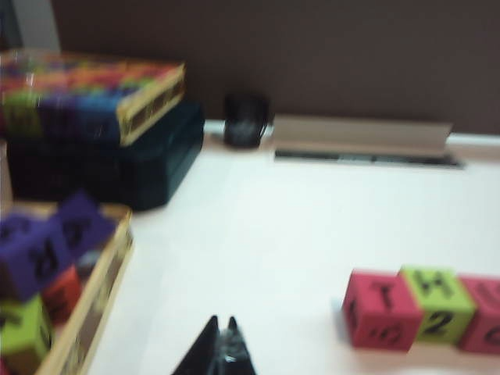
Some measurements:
Q1. After rotating the frame by 180°, which direction from the black mug, right or left, would you look to find the lime green block at column 445, row 301?
A1. left

Q2. With the camera turning leftward, would whatever is at the centre of the current view leave the shot earlier or later than the red block at column 61, row 296?
A2. earlier

Q3. Which side edge of the frame is the pinkish-red block at column 383, row 314 closest to: left or right?
A3. right

Q4. If you set aside whichever of the black mug and the lime green block at column 445, row 301 is farther from the camera, is the lime green block at column 445, row 301 what remains?
A4. yes

Q5. If the arm slides the black mug to the right in the image, does that move it toward or away from the lime green block at column 445, row 301?
A5. toward

Q6. To shift the view from the pinkish-red block at column 383, row 314 toward the red block at column 61, row 296, should the camera pan left or right?
A6. left

